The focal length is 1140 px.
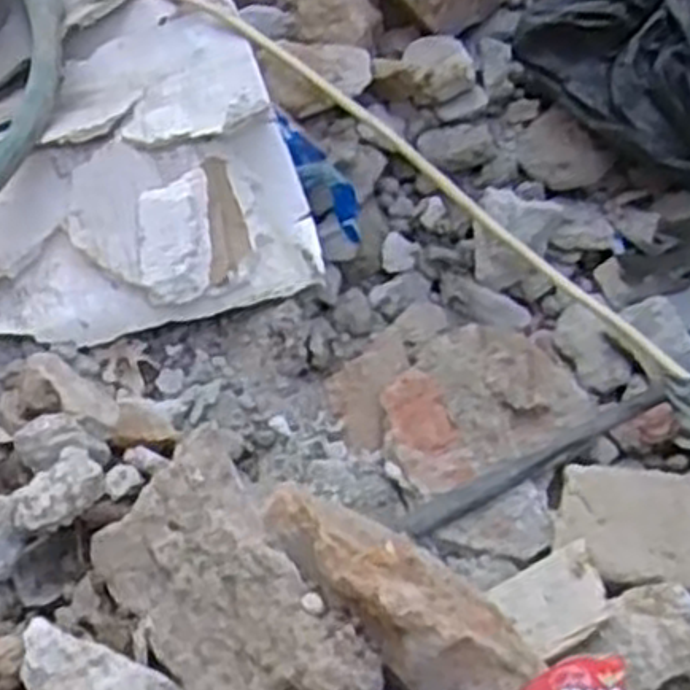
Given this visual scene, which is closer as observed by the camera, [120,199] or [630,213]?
[120,199]

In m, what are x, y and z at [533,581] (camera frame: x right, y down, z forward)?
(0.093, 0.117, 0.584)

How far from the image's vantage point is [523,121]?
78.1 centimetres

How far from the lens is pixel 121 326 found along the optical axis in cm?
67.9

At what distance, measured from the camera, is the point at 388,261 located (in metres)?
0.73

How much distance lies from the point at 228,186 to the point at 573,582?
0.29m

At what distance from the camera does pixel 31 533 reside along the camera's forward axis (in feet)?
1.90

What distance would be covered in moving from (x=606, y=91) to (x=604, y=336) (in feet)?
0.51

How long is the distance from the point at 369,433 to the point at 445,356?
65 mm

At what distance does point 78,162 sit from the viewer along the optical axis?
27.06 inches

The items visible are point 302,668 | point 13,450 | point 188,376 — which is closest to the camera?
point 302,668

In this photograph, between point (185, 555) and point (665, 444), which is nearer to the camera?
point (185, 555)

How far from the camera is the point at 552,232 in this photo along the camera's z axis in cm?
74.2

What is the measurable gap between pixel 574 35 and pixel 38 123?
33.8 cm

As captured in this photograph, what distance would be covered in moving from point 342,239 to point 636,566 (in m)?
0.26

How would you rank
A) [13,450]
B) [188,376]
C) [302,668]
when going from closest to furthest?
[302,668] → [13,450] → [188,376]

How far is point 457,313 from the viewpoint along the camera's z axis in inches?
28.44

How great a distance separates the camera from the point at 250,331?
0.69 meters

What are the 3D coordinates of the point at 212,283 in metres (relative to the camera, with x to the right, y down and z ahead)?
(-0.079, -0.036, 0.670)

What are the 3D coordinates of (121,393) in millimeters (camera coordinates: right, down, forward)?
(-134, 29, 681)

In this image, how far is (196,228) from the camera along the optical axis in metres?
0.66

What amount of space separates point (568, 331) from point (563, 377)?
0.108 ft
